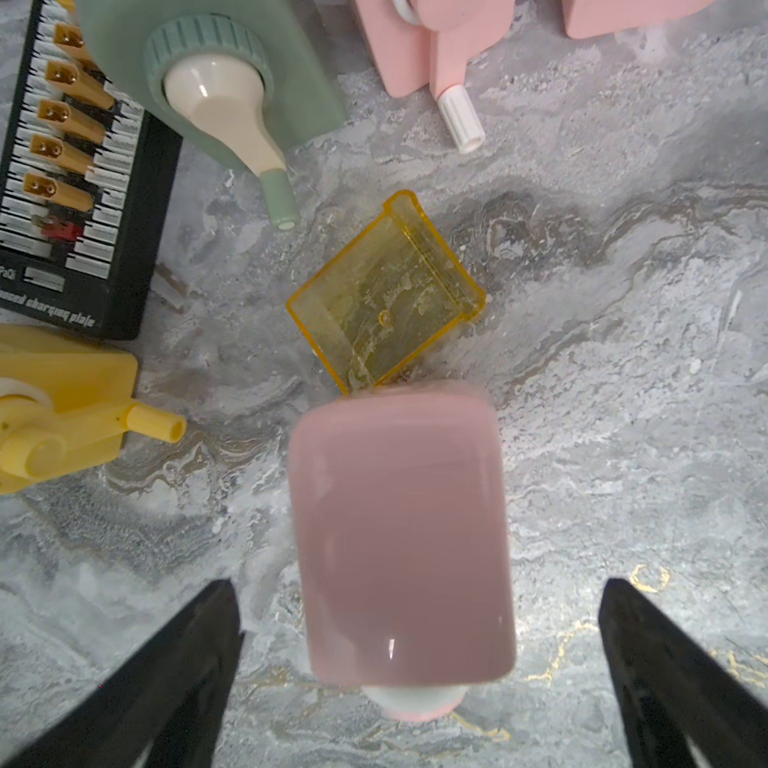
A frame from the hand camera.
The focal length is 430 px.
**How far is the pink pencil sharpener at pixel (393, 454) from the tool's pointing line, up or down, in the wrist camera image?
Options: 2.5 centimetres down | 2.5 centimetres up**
2.5 centimetres up

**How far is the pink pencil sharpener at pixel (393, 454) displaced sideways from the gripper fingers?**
0.7 centimetres to the left.

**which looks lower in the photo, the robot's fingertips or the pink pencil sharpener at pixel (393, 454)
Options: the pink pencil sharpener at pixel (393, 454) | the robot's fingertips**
the robot's fingertips

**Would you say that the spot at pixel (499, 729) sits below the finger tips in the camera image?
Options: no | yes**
yes

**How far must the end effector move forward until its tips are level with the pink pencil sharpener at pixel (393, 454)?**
1.9 centimetres.

